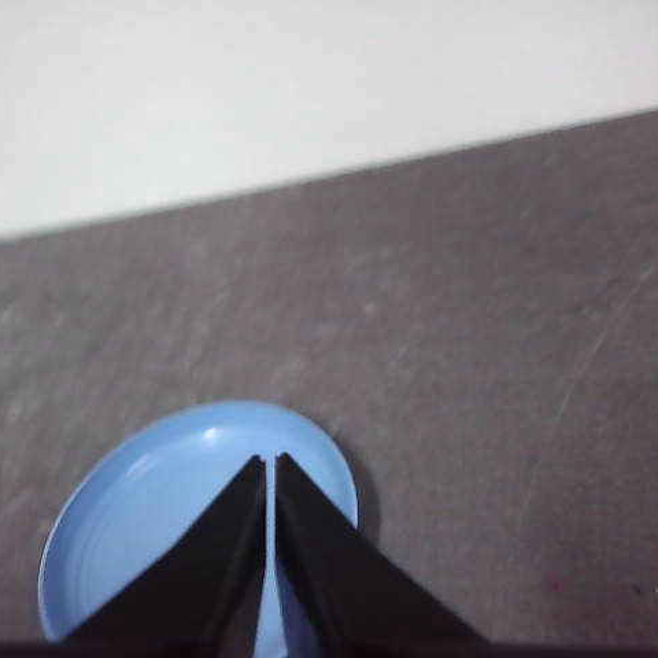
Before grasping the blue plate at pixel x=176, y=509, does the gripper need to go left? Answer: Yep.
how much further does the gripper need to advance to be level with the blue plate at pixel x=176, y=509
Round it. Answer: About 24 cm.
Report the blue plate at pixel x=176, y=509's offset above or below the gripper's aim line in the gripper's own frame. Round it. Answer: 19 cm down.
